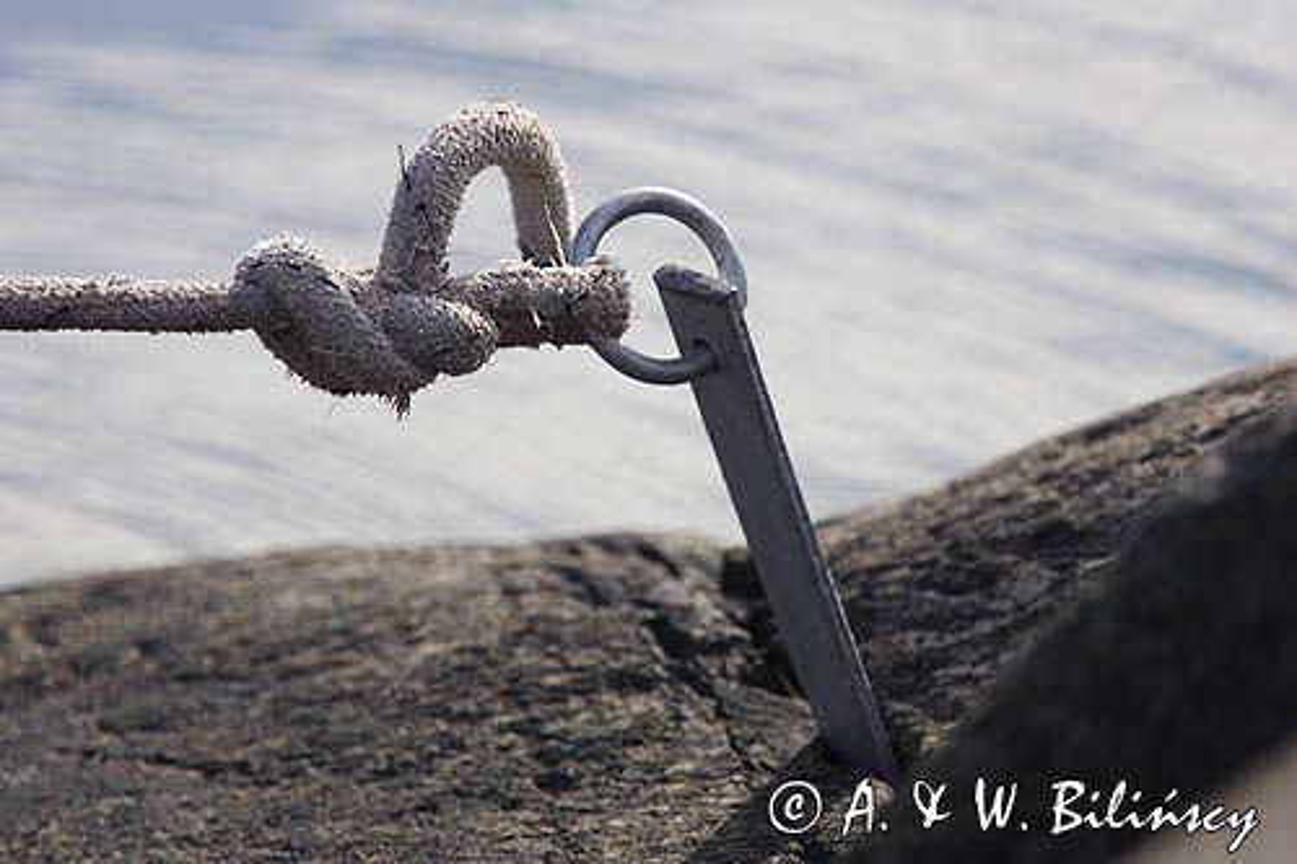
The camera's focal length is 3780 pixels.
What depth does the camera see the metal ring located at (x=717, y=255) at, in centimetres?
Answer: 133.9
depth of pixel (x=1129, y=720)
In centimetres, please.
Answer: 86.8
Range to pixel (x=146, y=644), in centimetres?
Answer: 164.7
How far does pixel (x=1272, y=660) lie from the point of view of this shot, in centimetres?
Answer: 86.1
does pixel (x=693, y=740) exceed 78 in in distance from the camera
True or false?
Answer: false
